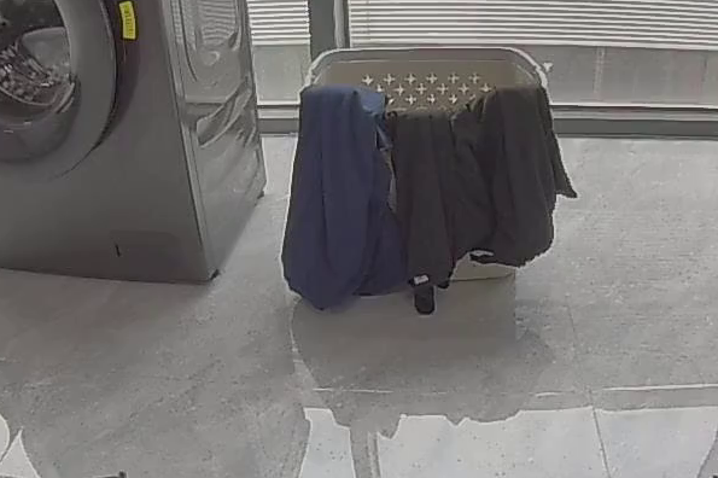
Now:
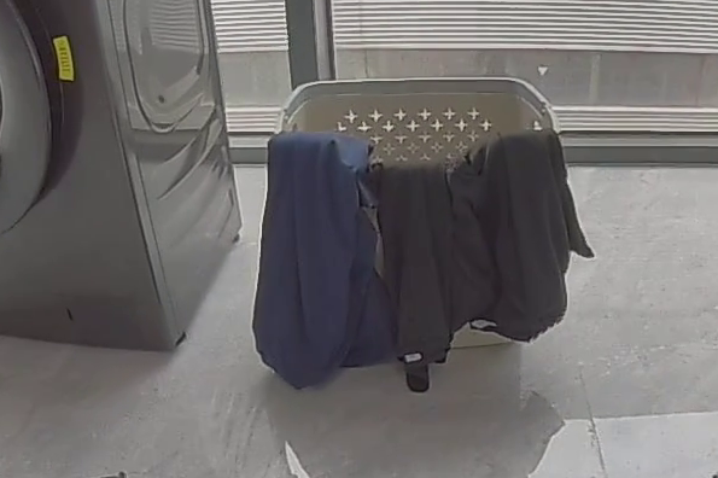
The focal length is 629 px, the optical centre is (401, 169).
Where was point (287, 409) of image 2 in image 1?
[310, 328]
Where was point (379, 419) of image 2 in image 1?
[391, 335]
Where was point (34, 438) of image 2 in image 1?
[84, 356]
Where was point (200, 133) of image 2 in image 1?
[231, 100]
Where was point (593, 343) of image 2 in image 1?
[579, 278]
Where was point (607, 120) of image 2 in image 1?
[599, 96]
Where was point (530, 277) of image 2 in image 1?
[521, 209]
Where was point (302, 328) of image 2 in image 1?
[325, 254]
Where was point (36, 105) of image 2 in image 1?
[102, 61]
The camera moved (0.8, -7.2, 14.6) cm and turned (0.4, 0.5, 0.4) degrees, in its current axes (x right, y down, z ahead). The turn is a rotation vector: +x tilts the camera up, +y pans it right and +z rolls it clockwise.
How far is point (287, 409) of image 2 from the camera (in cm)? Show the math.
Same point in image 1: (310, 328)
Lens distortion: too large to triangulate
Depth ≈ 82.9 cm
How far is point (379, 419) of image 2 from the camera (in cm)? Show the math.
Same point in image 1: (391, 335)
Lens distortion: too large to triangulate
Depth ≈ 81.3 cm
